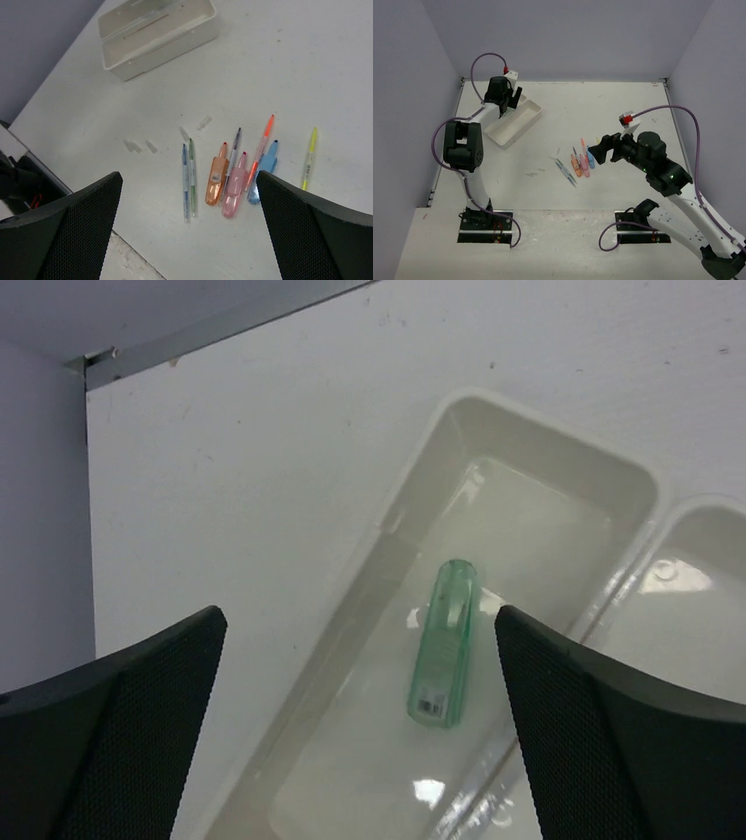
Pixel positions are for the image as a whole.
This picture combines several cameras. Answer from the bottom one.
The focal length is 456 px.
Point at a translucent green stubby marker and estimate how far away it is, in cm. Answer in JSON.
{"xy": [443, 655], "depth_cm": 22.9}
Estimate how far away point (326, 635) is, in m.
0.206
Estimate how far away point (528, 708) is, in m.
0.122
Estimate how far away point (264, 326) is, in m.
0.303
